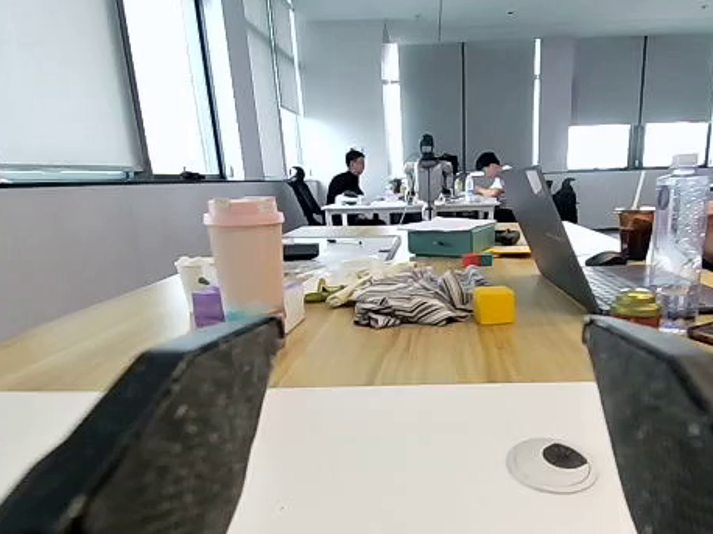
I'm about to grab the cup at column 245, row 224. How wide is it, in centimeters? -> Maybe 6.9 cm.
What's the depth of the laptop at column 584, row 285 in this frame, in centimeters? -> About 61.1 cm from the camera.
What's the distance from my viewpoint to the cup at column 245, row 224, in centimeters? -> About 50.1 cm.
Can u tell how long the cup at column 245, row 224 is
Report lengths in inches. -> Probably 4.5 in.
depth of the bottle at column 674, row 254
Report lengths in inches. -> Maybe 20.5 in.
